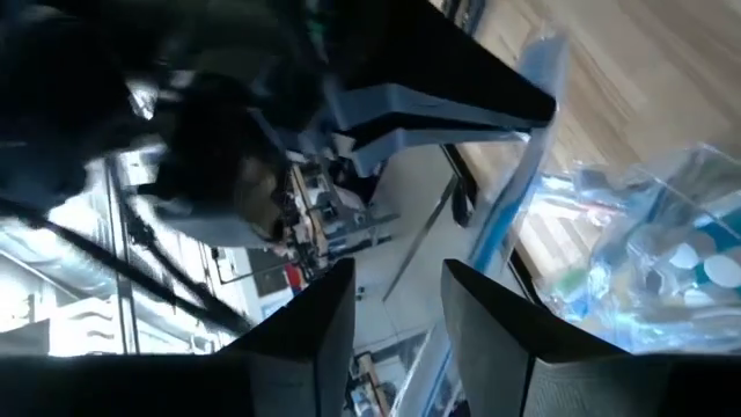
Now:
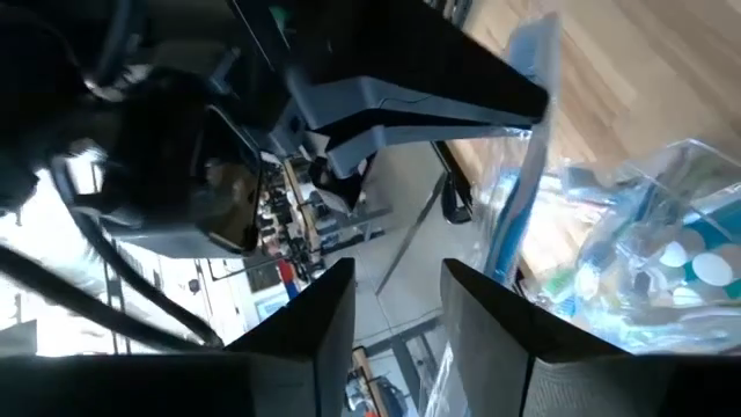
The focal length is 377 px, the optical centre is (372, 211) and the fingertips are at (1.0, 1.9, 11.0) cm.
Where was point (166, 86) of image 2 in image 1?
[215, 89]
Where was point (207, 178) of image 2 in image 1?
[246, 173]
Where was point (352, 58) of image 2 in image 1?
[381, 67]
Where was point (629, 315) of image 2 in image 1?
[640, 313]
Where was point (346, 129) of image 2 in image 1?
[371, 131]
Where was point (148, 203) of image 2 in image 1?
[197, 193]
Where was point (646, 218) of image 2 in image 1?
[657, 220]
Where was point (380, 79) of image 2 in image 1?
[404, 85]
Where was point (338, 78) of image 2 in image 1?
[368, 84]
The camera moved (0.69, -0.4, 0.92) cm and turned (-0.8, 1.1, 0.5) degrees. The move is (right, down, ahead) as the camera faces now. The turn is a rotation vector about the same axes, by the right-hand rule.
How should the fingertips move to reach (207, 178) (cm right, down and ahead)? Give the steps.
Match in image 1: (246, 173)
Lens distortion: small
With the camera's turn undone = (246, 173) rotated by (0.8, -1.1, -0.5) degrees = (237, 169)
Shift in x = 237 - 207 = 30 px
Pixels from centre = 237 - 372 = -135 px
Depth = (focal length · move right - pixels from centre · move ahead) / shift = (377 · 0.69 - (-135) · 0.92) / 30 = (260.13 - (-124.2)) / 30 = 384.33 / 30 = 12.8 cm
Right of the camera = (x - centre x) · depth / focal length = (207 - 372) · 12.8 / 377 = -5.6 cm
Down from the camera = (y - centre y) · depth / focal length = (178 - 211) · 12.8 / 377 = -1.1 cm
Offset = (right, down, depth) - fingertips = (-5.6, -1.1, 12.8) - (1.0, 1.9, 11.0) = (-6.6, -3.0, 1.8) cm
Would the fingertips close on that exact spot? no
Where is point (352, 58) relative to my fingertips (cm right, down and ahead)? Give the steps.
Match in image 1: (381, 67)
Lens distortion: small
With the camera's turn undone = (381, 67) rotated by (0.8, -1.1, -0.5) degrees = (373, 61)
Shift in x = 373 - 352 = 21 px
Pixels from centre = 373 - 372 = 1 px
Depth = (focal length · move right - pixels from centre · move ahead) / shift = (377 · 0.69 - 1 · 0.92) / 21 = (260.13 - 0.92) / 21 = 259.21 / 21 = 12.3 cm
Right of the camera = (x - centre x) · depth / focal length = (352 - 372) · 12.3 / 377 = -0.7 cm
Down from the camera = (y - centre y) · depth / focal length = (58 - 211) · 12.3 / 377 = -5.0 cm
Offset = (right, down, depth) - fingertips = (-0.7, -5.0, 12.3) - (1.0, 1.9, 11.0) = (-1.7, -6.9, 1.3) cm
Would the fingertips close on that exact spot? no
